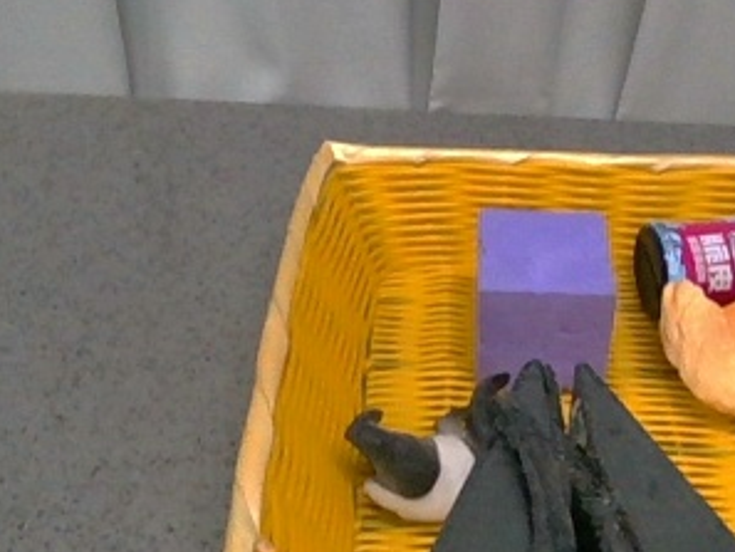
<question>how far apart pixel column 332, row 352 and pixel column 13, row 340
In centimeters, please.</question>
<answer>Just about 16.0 centimeters.</answer>
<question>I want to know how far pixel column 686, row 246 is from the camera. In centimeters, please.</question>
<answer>I'd say 44.6 centimeters.</answer>
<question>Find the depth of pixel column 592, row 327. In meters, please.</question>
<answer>The camera is 0.411 meters from pixel column 592, row 327.</answer>
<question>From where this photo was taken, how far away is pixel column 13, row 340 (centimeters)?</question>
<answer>Roughly 48.0 centimeters from the viewpoint.</answer>
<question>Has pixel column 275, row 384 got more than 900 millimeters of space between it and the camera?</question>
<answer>No.</answer>
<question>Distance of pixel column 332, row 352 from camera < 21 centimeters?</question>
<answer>No.</answer>
